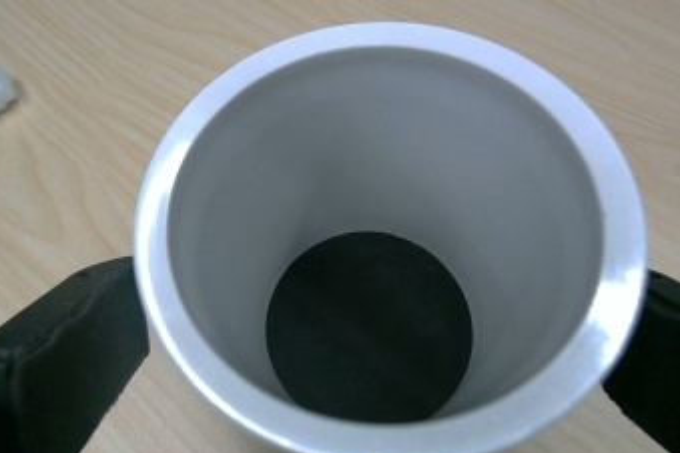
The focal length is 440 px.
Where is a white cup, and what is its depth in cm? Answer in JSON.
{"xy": [386, 127], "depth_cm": 10.8}
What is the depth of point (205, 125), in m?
0.09
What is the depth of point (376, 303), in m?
0.14
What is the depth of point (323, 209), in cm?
12.4
